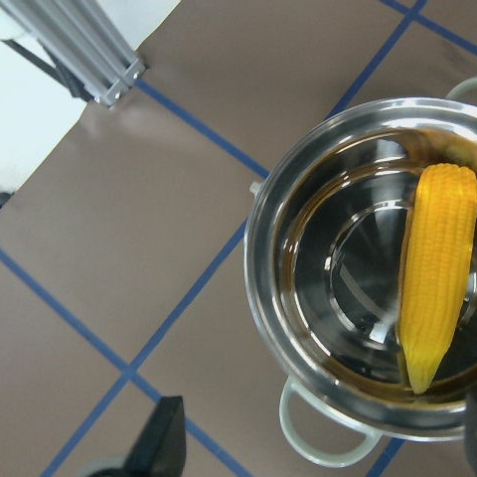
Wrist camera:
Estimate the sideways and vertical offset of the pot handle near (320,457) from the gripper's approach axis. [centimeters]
right: 1.1 centimeters, then down: 10.3 centimeters
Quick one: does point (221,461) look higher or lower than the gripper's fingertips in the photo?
lower
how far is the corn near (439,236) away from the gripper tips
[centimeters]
approx 23.0 centimeters
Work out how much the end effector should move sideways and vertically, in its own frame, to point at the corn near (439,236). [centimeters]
right: 10.7 centimeters, then up: 4.0 centimeters
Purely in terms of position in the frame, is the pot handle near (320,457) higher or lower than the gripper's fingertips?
lower
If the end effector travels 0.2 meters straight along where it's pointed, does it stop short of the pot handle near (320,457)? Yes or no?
no
